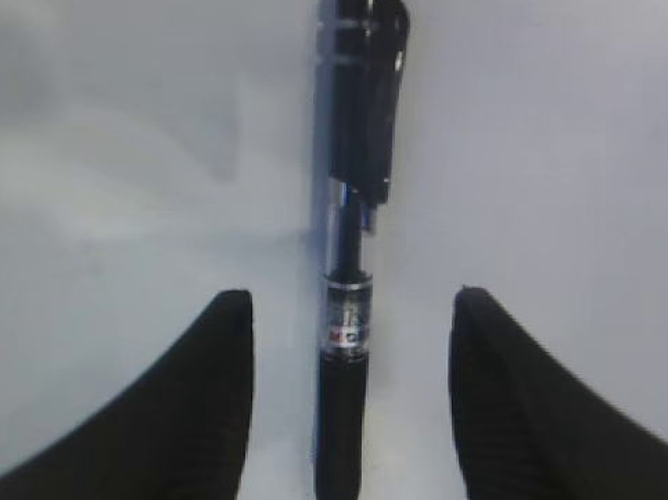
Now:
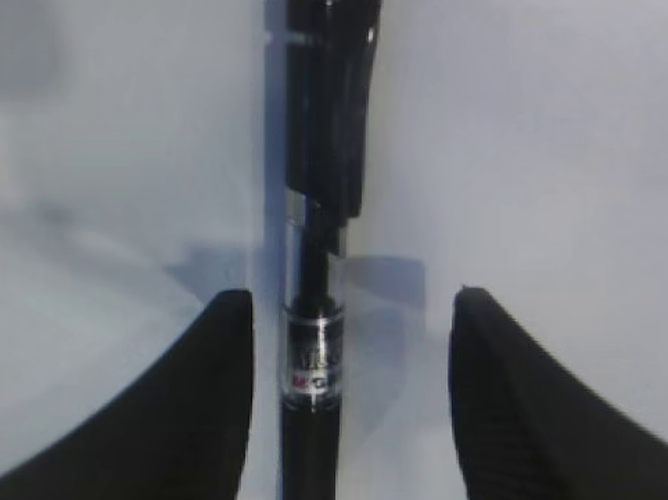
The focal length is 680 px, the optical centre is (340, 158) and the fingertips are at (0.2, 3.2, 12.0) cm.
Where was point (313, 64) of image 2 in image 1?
[354, 80]
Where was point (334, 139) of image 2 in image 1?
[369, 138]
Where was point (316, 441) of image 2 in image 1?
[347, 387]
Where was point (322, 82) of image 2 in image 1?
[361, 93]
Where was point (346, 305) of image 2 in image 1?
[374, 275]
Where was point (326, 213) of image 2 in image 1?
[360, 198]
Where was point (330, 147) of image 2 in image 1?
[366, 145]
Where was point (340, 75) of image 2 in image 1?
[375, 88]
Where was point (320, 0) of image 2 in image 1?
[361, 31]
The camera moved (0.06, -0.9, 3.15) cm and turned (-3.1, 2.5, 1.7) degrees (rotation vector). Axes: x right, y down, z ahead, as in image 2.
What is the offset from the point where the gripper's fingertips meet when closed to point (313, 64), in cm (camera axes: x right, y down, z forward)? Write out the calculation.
Same point in image 1: (354, 80)
Lens distortion: small
Without the rotation = (354, 80) rotated by (3.1, -2.5, -1.7) degrees = (321, 42)
Shift in y = 42 - 64 = -22 px
Pixels from centre = 42 - 158 = -116 px
Depth = (focal length * move down - pixels from centre * move ahead) / shift = (680 * (-0.9) - (-116) * 3.15) / (-22) = (-612 - (-365.4)) / (-22) = -246.6 / (-22) = 11.2 cm
Right of the camera = (x - centre x) * depth / focal length = (313 - 340) * 11.2 / 680 = -0.4 cm
Down from the camera = (y - centre y) * depth / focal length = (64 - 158) * 11.2 / 680 = -1.5 cm
From the fingertips = (right, down, depth) - fingertips = (-0.4, -1.5, 11.2) - (0.2, 3.2, 12.0) = (-0.6, -4.7, -0.8) cm
Would the fingertips close on that exact spot? no
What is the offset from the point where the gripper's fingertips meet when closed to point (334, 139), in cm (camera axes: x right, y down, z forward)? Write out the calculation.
Same point in image 1: (369, 138)
Lens distortion: small
Without the rotation = (369, 138) rotated by (3.1, -2.5, -1.7) degrees = (338, 101)
Shift in y = 101 - 139 = -38 px
Pixels from centre = 101 - 158 = -57 px
Depth = (focal length * move down - pixels from centre * move ahead) / shift = (680 * (-0.9) - (-57) * 3.15) / (-38) = (-612 - (-179.55)) / (-38) = -432.45 / (-38) = 11.4 cm
Right of the camera = (x - centre x) * depth / focal length = (334 - 340) * 11.4 / 680 = -0.1 cm
Down from the camera = (y - centre y) * depth / focal length = (139 - 158) * 11.4 / 680 = -0.3 cm
From the fingertips = (right, down, depth) - fingertips = (-0.1, -0.3, 11.4) - (0.2, 3.2, 12.0) = (-0.3, -3.5, -0.6) cm
Would the fingertips close on that exact spot? no
